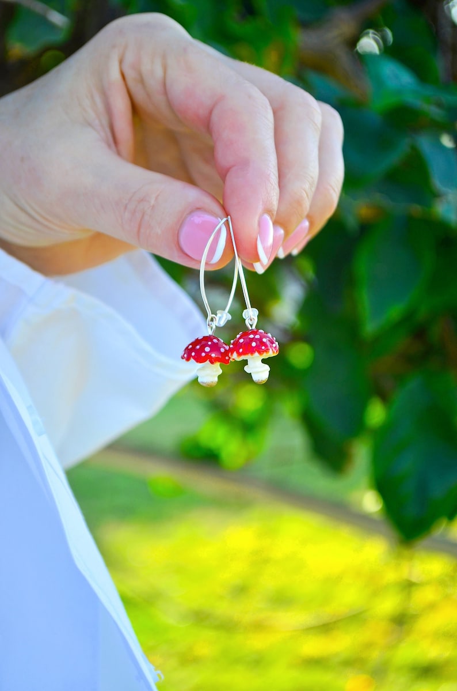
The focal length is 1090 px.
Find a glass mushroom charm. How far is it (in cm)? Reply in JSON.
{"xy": [254, 352], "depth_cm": 29.5}
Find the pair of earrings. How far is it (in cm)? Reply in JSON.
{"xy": [244, 339], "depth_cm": 29.7}
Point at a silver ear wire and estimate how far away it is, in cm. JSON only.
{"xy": [237, 271], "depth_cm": 32.9}
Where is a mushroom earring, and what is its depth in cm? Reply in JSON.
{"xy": [211, 343], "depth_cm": 29.8}
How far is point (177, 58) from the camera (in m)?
0.32
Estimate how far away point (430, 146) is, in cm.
39.1
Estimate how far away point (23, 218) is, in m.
0.33
